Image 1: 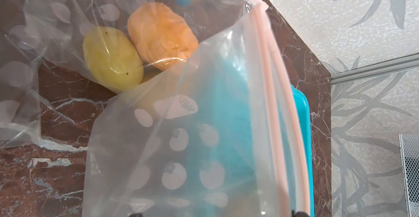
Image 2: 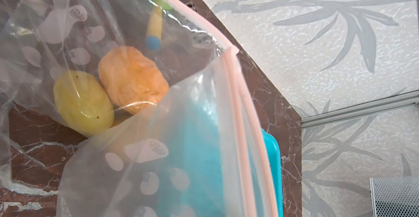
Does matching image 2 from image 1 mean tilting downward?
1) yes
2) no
2
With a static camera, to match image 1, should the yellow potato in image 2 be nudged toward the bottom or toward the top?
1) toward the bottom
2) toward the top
2
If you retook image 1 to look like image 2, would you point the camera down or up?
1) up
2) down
1
